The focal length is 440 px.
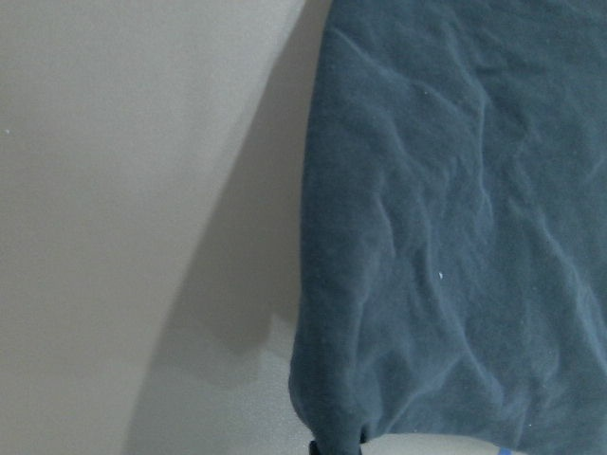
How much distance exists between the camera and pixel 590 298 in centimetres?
26.0

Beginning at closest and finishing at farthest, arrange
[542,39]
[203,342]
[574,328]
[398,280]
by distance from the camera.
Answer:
1. [203,342]
2. [398,280]
3. [542,39]
4. [574,328]

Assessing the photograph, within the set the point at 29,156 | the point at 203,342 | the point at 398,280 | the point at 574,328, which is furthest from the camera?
the point at 574,328

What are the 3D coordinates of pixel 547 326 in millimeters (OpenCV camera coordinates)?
(136, 54, 246)

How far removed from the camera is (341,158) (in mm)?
180

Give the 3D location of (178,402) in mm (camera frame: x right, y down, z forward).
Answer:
(-50, 70, 178)

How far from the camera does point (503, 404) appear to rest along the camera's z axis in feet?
0.785

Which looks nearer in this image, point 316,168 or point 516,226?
point 316,168

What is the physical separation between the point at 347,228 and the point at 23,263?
11.8cm

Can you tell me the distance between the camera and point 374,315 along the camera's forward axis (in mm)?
191

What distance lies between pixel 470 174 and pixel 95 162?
6.44 inches

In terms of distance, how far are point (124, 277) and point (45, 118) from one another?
6.1 centimetres

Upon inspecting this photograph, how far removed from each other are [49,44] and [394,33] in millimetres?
132

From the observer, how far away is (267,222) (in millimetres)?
181

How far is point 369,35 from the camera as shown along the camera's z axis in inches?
7.26

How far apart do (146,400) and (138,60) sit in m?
0.129

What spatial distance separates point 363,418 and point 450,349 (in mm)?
67

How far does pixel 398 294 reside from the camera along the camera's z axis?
0.200m

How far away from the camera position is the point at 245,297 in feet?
0.596

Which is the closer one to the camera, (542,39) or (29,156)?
(29,156)

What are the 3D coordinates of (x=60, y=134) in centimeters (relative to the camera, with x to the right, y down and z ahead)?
(-8.3, -3.3, 15.0)

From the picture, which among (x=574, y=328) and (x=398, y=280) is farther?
(x=574, y=328)

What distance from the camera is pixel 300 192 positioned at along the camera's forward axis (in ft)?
0.607
